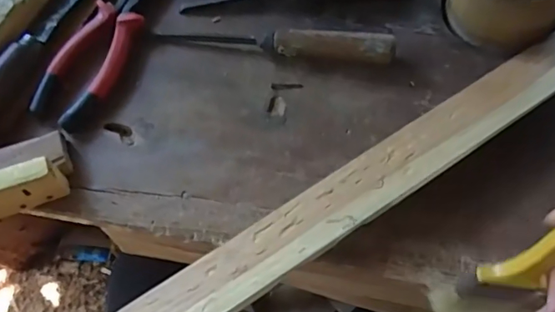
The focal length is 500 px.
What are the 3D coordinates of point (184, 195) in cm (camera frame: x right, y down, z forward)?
(-8.0, 3.4, 43.0)

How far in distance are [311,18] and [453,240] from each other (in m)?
0.251

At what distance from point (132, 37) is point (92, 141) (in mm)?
110

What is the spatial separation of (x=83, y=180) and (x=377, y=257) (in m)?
0.259

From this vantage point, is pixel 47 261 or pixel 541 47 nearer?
pixel 541 47

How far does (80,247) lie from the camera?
3.904 ft

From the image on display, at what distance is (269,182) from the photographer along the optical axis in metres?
0.431

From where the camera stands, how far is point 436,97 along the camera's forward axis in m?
0.459

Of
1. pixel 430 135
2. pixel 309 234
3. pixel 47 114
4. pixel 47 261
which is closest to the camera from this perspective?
pixel 309 234

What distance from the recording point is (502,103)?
0.422 metres

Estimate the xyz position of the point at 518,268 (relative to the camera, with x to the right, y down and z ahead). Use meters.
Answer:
(0.139, 0.065, 0.290)

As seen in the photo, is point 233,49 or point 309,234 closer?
point 309,234

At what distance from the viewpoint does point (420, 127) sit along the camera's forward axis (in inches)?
17.12

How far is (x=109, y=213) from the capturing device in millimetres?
425

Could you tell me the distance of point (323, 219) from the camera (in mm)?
385

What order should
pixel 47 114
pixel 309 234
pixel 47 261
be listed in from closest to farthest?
pixel 309 234 → pixel 47 114 → pixel 47 261

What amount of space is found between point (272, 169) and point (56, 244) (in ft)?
3.233

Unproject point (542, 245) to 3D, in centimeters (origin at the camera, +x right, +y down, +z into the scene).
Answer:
(14.6, 5.0, 27.7)

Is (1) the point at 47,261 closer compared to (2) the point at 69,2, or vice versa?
(2) the point at 69,2

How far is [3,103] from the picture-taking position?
454 mm

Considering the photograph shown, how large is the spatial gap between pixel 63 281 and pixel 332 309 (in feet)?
2.079

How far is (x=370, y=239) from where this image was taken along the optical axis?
0.402 m

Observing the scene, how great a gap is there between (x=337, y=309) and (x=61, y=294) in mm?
645
